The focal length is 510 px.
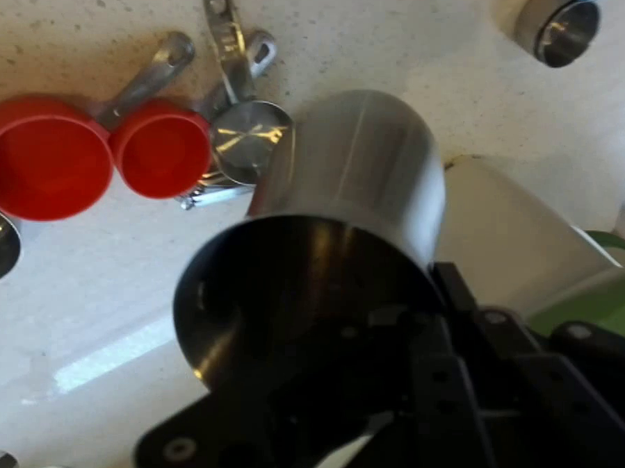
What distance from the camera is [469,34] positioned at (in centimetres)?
39.7

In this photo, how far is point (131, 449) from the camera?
27.57 inches

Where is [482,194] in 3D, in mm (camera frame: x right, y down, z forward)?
(157, -37, 463)

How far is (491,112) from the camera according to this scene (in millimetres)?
469

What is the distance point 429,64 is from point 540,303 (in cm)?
20.5

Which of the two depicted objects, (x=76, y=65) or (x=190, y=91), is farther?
(x=190, y=91)

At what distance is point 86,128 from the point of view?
1.060ft

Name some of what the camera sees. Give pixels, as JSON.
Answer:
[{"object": "tin", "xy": [365, 155]}]

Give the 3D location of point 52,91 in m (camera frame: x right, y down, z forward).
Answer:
(-0.157, -0.086, 0.316)

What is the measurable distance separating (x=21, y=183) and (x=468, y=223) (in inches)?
13.55

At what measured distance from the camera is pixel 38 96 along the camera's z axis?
12.37 inches

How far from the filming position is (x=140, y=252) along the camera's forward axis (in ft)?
1.45

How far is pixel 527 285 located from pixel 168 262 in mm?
306

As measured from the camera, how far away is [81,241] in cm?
41.1

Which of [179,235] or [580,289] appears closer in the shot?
[580,289]

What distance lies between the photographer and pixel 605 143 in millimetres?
567

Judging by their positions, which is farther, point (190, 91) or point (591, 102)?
point (591, 102)

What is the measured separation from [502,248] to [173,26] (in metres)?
0.30
